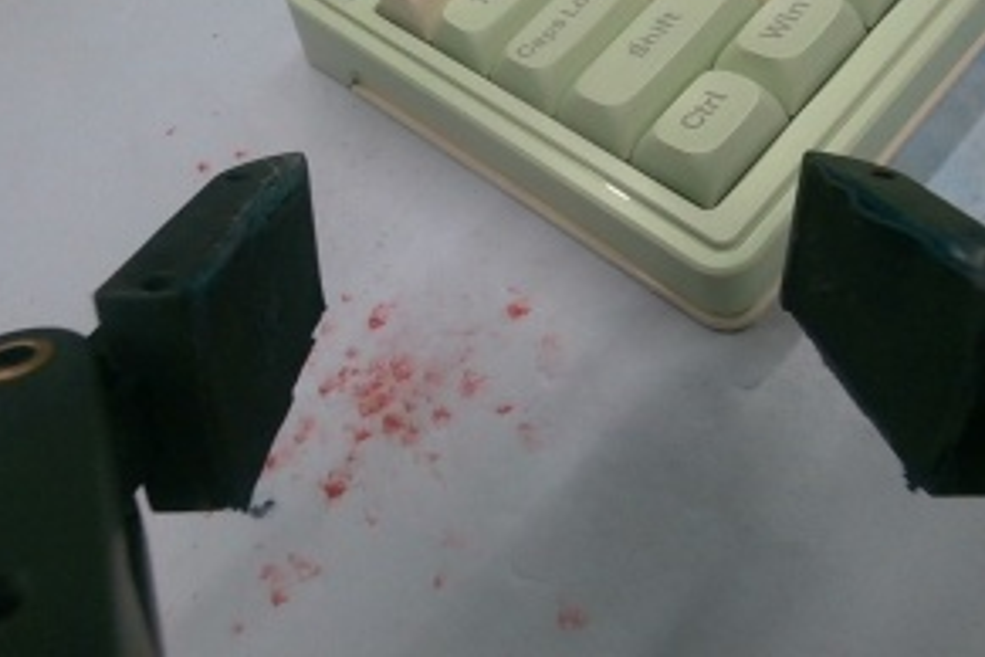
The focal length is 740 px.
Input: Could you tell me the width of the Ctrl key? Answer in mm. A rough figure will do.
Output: 23 mm.
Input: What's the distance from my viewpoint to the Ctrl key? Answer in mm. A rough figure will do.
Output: 124 mm.
